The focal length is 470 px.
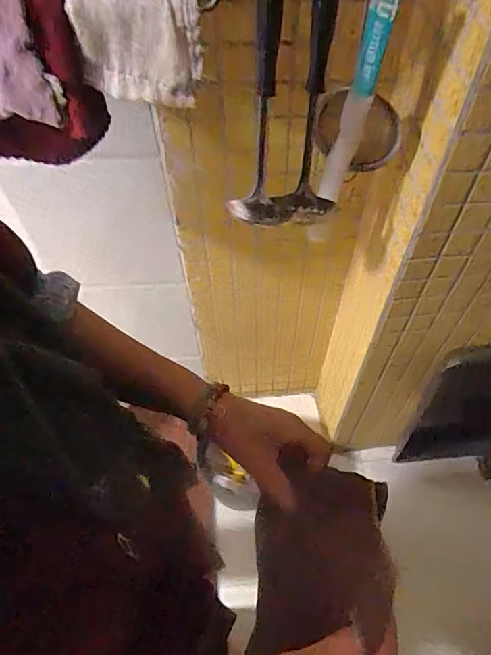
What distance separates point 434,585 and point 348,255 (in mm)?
1021

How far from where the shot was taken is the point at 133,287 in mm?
1047

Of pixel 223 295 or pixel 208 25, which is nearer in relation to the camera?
pixel 208 25

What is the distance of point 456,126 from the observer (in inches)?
21.11

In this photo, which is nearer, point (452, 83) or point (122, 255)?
point (452, 83)

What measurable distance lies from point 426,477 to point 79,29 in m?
1.402

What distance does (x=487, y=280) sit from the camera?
0.762 meters

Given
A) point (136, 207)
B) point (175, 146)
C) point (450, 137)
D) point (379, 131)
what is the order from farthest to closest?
point (136, 207) → point (175, 146) → point (379, 131) → point (450, 137)

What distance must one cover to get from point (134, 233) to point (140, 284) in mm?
137

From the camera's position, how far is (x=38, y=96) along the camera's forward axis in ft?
1.638

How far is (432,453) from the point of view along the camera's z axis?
1.376m

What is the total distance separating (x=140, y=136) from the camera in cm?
74.7

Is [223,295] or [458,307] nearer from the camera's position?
[458,307]

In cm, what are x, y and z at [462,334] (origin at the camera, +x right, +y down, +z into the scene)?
(41.9, 1.5, 88.9)

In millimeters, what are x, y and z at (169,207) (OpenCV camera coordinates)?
(-132, -208, 869)

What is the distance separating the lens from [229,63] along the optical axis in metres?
0.687

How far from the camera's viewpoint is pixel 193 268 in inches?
39.03

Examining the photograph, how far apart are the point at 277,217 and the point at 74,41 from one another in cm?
28.5

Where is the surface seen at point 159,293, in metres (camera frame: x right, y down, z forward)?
(-0.183, -0.069, 1.053)

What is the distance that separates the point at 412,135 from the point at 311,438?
1.641 ft

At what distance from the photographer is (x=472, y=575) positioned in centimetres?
124.8

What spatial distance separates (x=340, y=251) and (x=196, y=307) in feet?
1.138

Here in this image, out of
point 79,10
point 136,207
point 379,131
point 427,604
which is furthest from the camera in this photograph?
point 427,604
